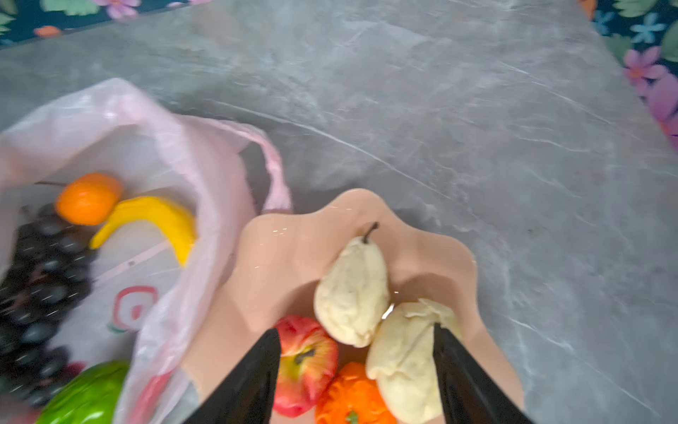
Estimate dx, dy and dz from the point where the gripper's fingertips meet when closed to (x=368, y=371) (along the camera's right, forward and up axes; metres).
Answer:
(0.012, 0.082, -0.065)

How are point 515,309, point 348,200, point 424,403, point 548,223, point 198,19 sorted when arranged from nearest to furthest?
point 424,403 < point 348,200 < point 515,309 < point 548,223 < point 198,19

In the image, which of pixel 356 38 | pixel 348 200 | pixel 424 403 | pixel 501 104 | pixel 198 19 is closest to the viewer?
pixel 424 403

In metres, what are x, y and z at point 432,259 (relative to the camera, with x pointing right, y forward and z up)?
(0.070, 0.214, -0.046)

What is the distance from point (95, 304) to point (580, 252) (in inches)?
20.59

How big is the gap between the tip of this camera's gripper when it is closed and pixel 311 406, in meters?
0.114

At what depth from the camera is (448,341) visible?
0.266ft

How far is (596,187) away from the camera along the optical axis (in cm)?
26.8

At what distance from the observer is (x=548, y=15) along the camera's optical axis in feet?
1.105

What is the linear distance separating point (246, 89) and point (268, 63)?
4.8cm

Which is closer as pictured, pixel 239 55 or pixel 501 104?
pixel 501 104

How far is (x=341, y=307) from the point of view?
0.606 ft

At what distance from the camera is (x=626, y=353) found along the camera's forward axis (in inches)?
8.81

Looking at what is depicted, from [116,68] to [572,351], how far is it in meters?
0.651

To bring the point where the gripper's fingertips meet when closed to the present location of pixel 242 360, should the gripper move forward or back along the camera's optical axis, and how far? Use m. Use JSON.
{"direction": "back", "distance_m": 0.021}

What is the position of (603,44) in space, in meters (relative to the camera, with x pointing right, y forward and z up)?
(0.335, 0.320, 0.203)

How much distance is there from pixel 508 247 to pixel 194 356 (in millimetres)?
301

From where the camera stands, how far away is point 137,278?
26.5cm

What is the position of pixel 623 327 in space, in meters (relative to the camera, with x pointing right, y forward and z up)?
(0.260, 0.230, -0.112)

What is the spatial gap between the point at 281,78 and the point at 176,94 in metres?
0.149

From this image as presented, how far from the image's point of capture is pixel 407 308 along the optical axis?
18.8 centimetres

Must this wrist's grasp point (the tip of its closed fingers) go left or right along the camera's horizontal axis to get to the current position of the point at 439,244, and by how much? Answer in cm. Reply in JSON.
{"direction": "right", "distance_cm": 7.4}

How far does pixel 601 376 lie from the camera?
22.0 cm

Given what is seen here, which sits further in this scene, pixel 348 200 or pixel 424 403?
pixel 348 200

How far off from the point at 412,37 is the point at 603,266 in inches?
13.50

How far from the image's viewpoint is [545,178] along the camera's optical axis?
273 mm

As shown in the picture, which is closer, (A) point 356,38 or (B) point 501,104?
(B) point 501,104
